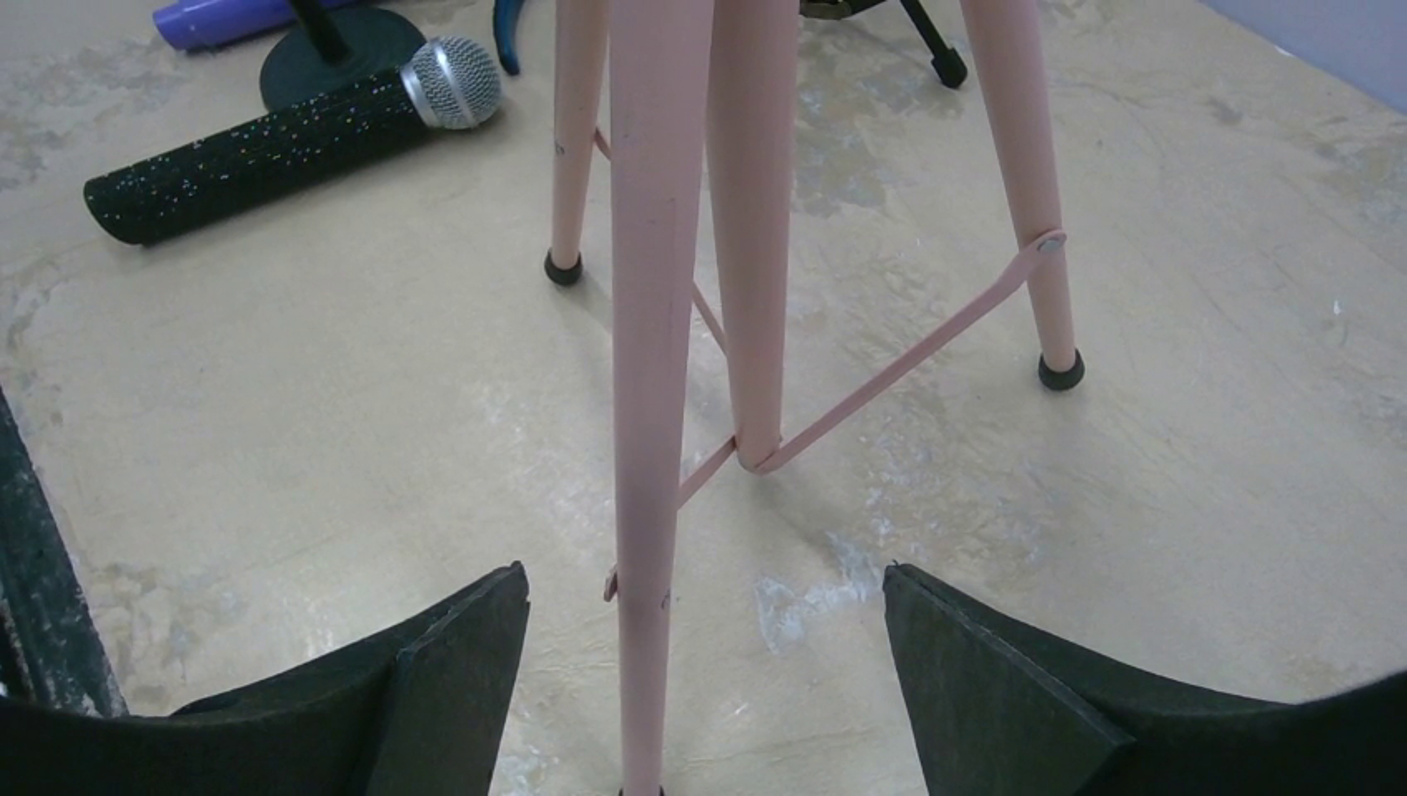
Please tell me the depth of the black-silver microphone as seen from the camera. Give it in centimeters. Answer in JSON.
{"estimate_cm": 40.8}
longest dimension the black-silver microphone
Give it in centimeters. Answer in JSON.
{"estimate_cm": 23.3}
